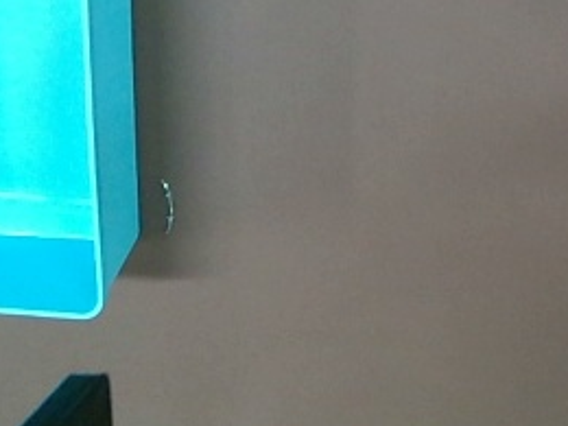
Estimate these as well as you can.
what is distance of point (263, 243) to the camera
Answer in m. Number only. 0.659
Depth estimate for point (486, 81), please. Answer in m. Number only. 0.585
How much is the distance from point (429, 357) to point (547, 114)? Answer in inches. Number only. 8.4
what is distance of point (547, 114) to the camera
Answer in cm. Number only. 58.6
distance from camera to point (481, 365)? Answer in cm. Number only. 66.8
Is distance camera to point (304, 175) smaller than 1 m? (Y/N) Y
